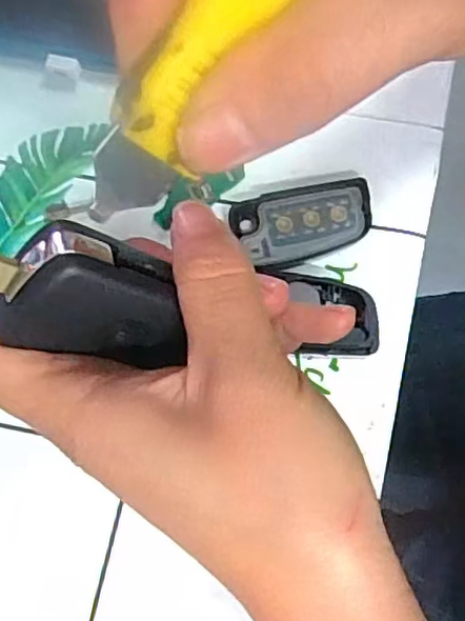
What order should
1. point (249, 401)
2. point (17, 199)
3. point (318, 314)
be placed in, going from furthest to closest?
point (17, 199), point (318, 314), point (249, 401)

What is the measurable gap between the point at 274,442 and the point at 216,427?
13mm

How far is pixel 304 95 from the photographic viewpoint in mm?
119

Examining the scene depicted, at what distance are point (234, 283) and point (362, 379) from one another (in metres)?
0.14

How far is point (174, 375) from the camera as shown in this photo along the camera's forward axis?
0.485 ft

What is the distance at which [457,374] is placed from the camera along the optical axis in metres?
0.40

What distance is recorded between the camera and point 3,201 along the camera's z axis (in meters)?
0.31

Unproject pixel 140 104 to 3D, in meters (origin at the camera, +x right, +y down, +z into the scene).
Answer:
(-0.016, -0.036, 0.124)

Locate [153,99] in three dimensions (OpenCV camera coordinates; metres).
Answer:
(-0.014, -0.037, 0.124)

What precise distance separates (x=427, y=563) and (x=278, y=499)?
308mm

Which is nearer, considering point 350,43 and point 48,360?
point 350,43

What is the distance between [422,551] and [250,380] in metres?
0.32

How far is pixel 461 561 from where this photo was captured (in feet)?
1.21

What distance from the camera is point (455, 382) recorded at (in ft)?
1.29

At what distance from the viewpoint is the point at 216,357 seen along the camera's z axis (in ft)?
0.47

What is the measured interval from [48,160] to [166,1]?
20.9cm

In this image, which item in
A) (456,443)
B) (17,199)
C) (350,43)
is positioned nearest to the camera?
(350,43)

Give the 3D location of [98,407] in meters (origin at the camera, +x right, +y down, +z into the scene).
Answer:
(-0.029, 0.022, 0.141)

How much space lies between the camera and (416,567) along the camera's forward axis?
1.295ft

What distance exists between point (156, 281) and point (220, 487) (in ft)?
0.17

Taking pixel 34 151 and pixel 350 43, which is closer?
pixel 350 43

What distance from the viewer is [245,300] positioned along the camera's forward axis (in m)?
0.15
